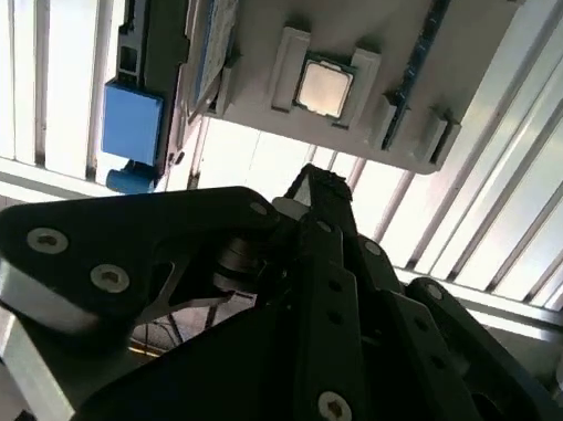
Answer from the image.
- camera distance: pixel (52, 350) less than pixel (137, 60)? Format: JSON
- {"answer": true}
- am i right that pixel (552, 340) is further from camera than pixel (419, 348)
Format: JSON
- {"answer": true}
- Pixel (237, 106) — depth, in inches? A rough figure will do. Format: JSON
- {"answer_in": 12}
- Is pixel (369, 191) at a shallower depth than pixel (118, 290)? Format: JSON
- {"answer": false}
- What's the 3D distance pixel (118, 290) to pixel (237, 106), in inches? A rough figure will do. Format: JSON
- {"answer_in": 10}
